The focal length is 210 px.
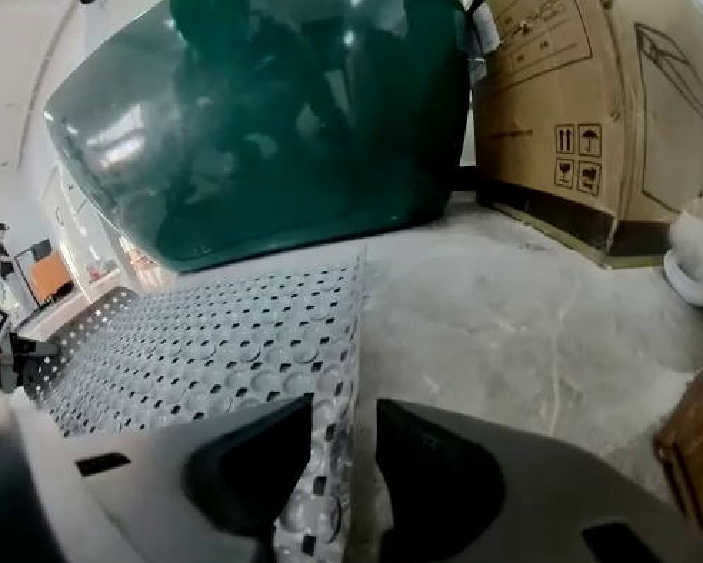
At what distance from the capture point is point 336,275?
295 millimetres

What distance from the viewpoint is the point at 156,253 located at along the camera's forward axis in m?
0.44

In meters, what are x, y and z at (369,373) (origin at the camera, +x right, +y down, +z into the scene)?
(0.013, 0.068, 0.151)

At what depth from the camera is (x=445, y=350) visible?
6.18 inches

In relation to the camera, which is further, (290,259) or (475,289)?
(290,259)

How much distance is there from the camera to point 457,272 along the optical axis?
0.26 metres

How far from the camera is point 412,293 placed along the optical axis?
9.17 inches

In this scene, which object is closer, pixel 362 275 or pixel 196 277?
pixel 362 275

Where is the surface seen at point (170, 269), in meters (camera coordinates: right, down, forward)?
(-0.481, -0.038, 0.474)

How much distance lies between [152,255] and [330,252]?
0.49m

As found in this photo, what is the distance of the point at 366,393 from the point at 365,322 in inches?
3.06

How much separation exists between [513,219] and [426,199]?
204 mm

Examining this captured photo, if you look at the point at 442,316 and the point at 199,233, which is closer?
the point at 442,316

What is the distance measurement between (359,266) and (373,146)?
20.2cm

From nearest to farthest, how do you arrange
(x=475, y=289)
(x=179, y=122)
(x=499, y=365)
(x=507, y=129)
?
(x=499, y=365) < (x=475, y=289) < (x=179, y=122) < (x=507, y=129)

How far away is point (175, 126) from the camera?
26.2cm

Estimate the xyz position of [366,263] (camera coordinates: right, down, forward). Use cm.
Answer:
(2.2, -2.6, 32.1)

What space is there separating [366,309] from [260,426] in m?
0.17

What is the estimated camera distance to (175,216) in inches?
14.57

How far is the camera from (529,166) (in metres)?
0.32

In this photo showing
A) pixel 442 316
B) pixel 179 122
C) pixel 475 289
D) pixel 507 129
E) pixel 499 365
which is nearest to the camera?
pixel 499 365

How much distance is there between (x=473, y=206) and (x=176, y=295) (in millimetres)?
716

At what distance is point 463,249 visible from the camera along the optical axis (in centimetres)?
30.9
